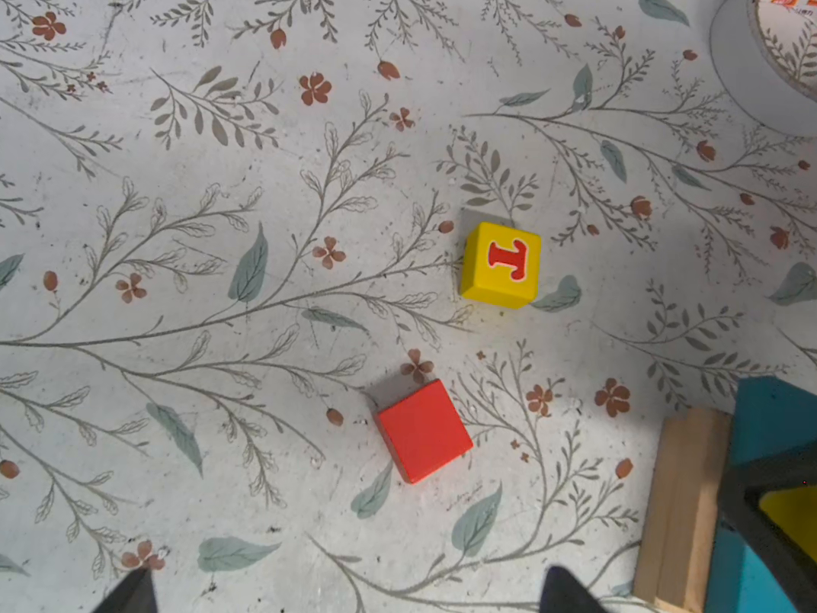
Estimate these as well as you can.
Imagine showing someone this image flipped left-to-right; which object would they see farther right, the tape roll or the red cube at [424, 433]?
the red cube
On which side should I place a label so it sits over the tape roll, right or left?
right
